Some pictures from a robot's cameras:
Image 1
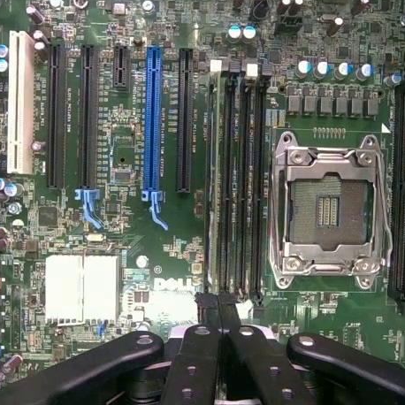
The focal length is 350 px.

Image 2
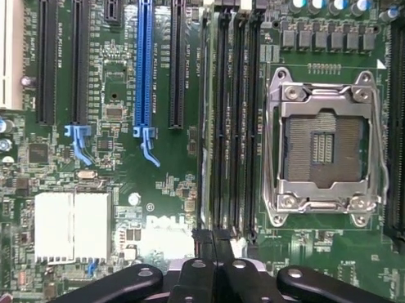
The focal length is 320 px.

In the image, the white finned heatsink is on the left.
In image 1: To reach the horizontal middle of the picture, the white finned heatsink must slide right.
